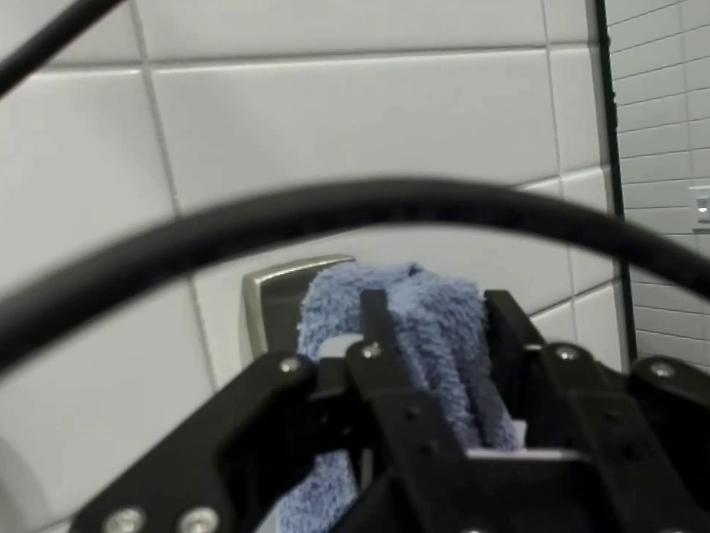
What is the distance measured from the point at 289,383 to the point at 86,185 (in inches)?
4.75

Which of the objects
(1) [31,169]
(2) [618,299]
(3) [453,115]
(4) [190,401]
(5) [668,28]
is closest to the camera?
(1) [31,169]

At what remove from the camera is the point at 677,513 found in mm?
73

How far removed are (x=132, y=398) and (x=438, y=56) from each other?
20.9cm

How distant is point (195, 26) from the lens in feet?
0.657

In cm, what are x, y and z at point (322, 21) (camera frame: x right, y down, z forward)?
(-1.4, -10.4, 23.1)

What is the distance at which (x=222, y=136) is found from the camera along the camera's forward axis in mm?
211

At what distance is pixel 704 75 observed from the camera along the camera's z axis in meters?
1.271

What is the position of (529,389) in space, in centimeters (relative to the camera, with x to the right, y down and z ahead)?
(4.3, 3.0, 13.4)

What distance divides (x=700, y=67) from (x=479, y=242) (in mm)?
1290

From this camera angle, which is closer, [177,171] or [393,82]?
[177,171]

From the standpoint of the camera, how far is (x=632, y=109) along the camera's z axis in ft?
4.793

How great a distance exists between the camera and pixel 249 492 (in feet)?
0.321

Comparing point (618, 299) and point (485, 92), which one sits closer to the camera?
point (485, 92)

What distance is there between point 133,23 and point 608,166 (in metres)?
0.290

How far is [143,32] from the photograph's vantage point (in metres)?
0.190

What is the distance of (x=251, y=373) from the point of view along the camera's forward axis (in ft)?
0.372
